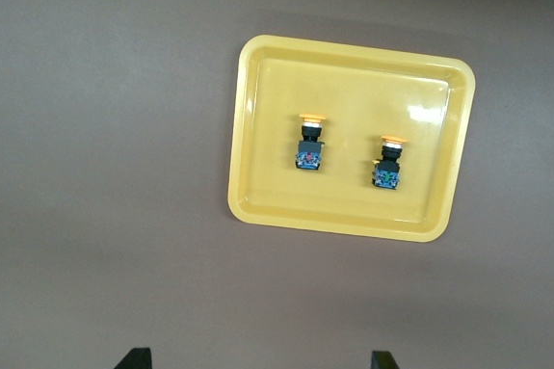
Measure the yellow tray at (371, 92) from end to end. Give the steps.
Actual size ≈ 33.3 cm
Edges: (233, 126), (461, 152)
Size in the image = √((461 - 233)² + (152 - 126)²) = 229 px
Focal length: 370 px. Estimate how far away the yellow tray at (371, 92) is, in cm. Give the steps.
Distance = focal length · actual size / size in the image = 370 · 33.3 / 229 = 53.8 cm
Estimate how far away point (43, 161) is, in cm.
56.8
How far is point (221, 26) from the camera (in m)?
0.530
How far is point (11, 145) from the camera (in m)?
0.563
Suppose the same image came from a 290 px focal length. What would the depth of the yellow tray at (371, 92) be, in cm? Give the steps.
Distance = focal length · actual size / size in the image = 290 · 33.3 / 229 = 42.2 cm
